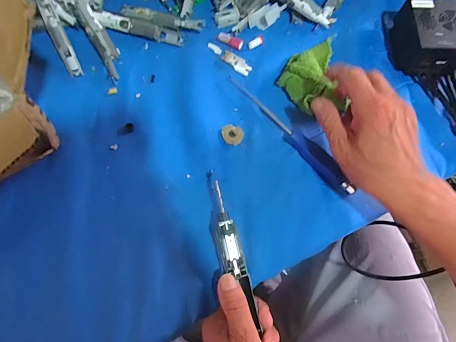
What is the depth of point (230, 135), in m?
0.375
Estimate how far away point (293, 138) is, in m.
0.371
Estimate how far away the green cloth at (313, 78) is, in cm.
38.9
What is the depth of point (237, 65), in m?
0.411
